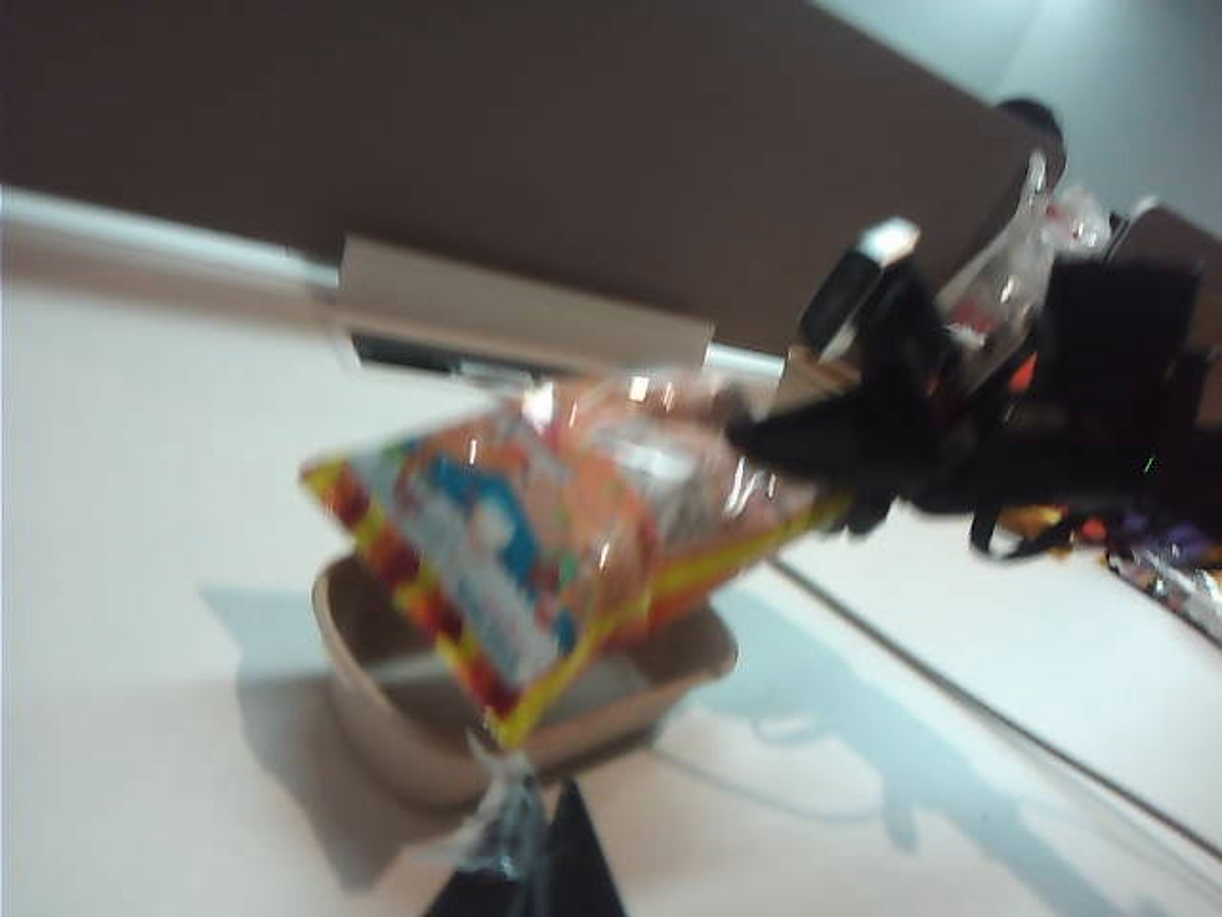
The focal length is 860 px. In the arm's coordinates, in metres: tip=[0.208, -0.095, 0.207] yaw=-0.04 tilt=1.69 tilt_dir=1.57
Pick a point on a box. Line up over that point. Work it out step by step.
Box: pixel (411, 747)
Where the gripper would land: below the image
Offset right in the image ≈ -0.020 m
Offset up in the image ≈ 0.159 m
Image right, in the arm's axes = (cos(yaw), sin(yaw)) = (cos(-0.04), sin(-0.04)) = (0.999, -0.040)
Image up, in the arm's axes = (-sin(yaw), cos(yaw)) = (0.040, 0.999)
Move = offset right · image right + offset up · image up = -0.020 · (0.999, -0.040) + 0.159 · (0.040, 0.999) = (-0.014, 0.160) m
New position = tip + move = (0.208, -0.095) + (-0.014, 0.160) = (0.194, 0.065) m
Length of the move = √((-0.014)² + 0.160²) = 0.161 m
Lined up before moving (within 0.02 m)? 0.161 ≥ 0.02, so no
